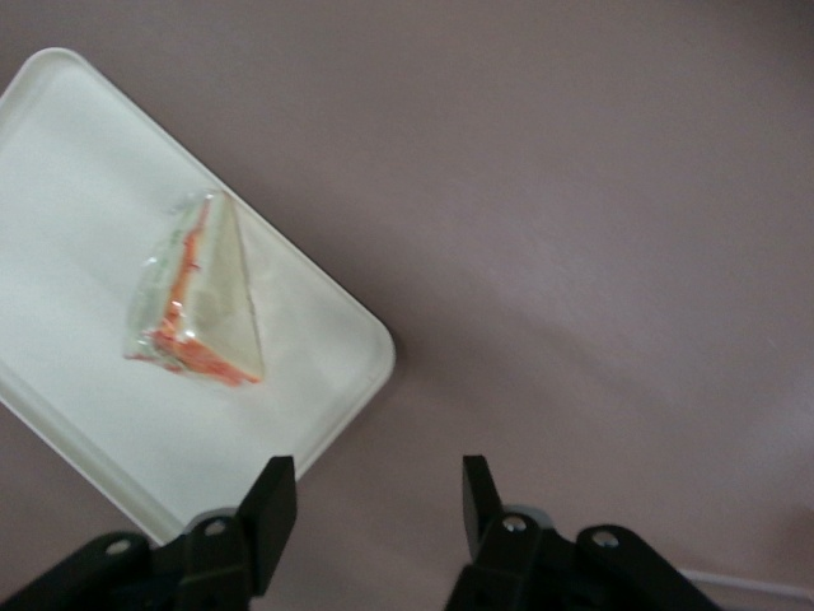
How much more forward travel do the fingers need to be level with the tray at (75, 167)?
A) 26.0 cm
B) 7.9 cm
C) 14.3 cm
A
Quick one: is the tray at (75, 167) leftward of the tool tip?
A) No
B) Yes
B
